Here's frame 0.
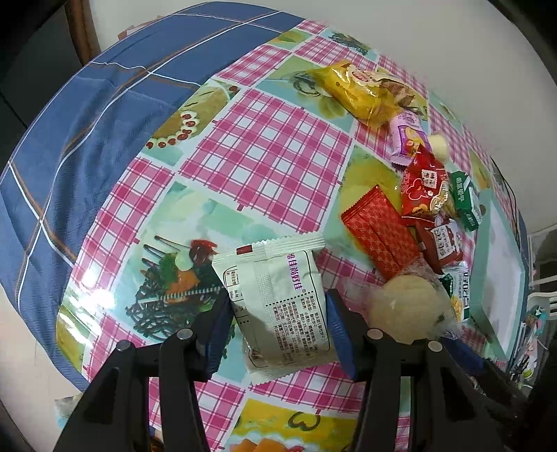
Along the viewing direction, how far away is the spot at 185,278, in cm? 13.4 centimetres.
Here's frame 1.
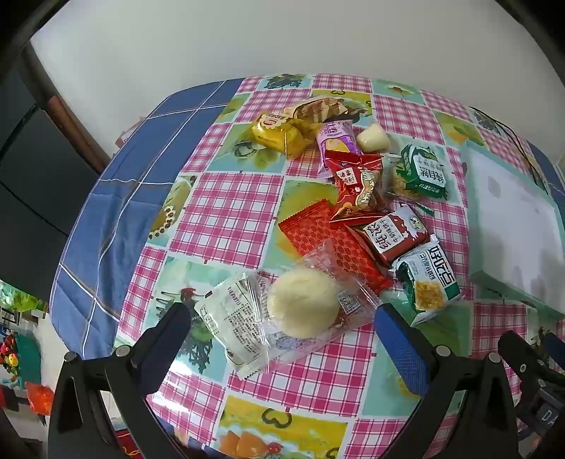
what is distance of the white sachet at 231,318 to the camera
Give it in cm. 18.7 centimetres.
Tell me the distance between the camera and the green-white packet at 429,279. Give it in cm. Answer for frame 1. 16.5 centimetres.
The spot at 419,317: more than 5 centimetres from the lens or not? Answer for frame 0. Yes.
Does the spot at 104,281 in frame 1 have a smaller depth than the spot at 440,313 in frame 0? No.
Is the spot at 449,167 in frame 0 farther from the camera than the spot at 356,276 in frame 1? Yes.
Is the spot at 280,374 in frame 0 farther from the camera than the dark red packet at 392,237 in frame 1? No.
